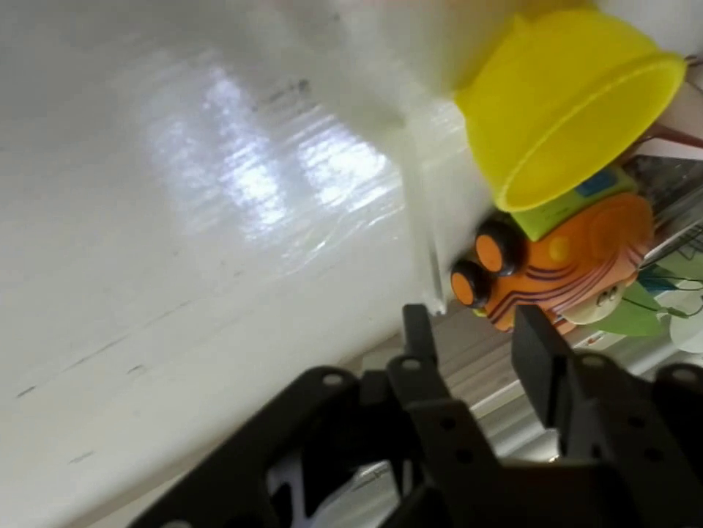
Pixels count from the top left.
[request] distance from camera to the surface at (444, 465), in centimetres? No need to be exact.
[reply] 9 centimetres.
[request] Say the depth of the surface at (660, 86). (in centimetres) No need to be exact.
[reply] 14 centimetres.
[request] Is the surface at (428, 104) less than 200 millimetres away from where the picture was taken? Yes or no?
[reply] Yes.
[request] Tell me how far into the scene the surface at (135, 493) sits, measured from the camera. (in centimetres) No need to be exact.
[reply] 42 centimetres.
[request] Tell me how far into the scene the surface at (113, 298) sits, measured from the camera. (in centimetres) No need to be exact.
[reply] 16 centimetres.
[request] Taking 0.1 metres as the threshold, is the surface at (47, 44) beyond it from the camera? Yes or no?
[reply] No.
